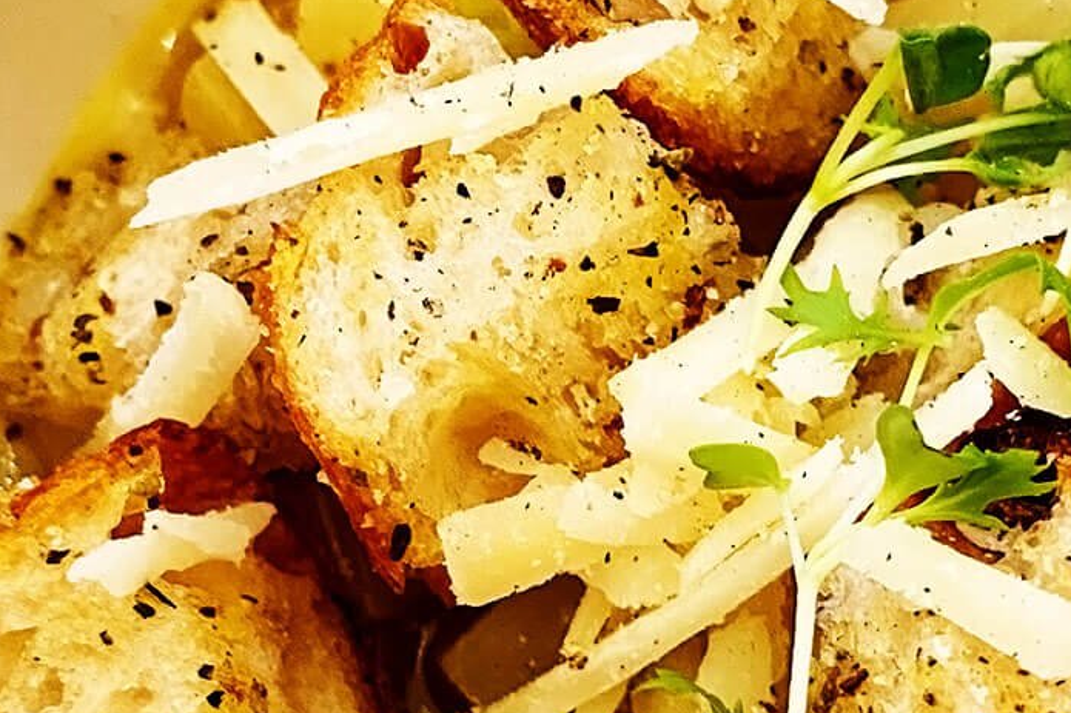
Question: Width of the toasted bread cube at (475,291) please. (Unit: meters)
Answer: 0.033

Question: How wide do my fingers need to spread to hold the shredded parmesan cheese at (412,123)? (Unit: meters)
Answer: 0.003

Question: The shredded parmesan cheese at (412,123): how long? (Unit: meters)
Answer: 0.041

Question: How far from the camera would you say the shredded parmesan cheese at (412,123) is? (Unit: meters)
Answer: 0.264

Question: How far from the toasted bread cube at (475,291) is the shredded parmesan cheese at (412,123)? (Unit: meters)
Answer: 0.013

